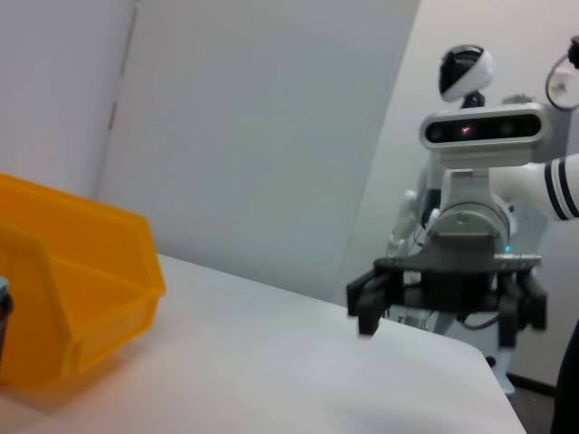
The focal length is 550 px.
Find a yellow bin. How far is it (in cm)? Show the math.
Position in the image: (73, 289)
Edge pixels: (82, 198), (82, 388)
Span in pixels = 388 - 198 = 190 px
Actual span: about 16.9 cm
Depth = focal length * actual span / span in pixels = 550 * 16.9 / 190 = 48.9 cm
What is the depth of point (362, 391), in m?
0.541
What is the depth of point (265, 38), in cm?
80.9
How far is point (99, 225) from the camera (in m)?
0.500
